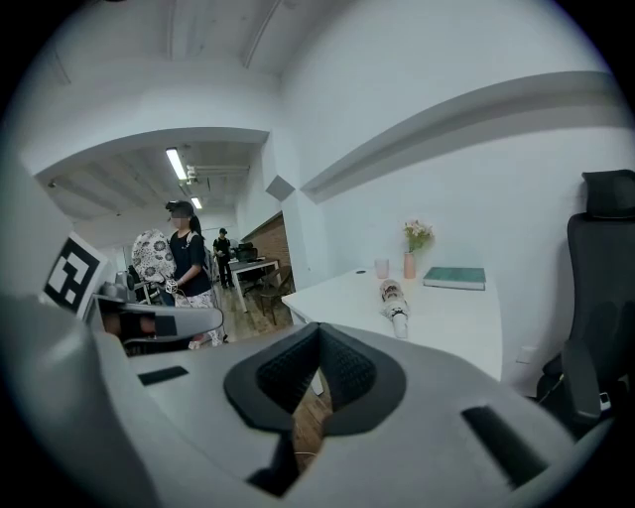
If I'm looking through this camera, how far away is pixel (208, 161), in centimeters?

Around 258.1 centimeters

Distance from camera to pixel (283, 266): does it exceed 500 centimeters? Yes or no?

No

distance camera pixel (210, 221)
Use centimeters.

Around 460.0 centimeters

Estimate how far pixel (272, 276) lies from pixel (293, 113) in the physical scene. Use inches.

Around 81.7 inches

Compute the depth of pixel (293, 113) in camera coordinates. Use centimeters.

Around 113.3 centimeters

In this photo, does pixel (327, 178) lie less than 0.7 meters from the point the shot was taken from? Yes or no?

No

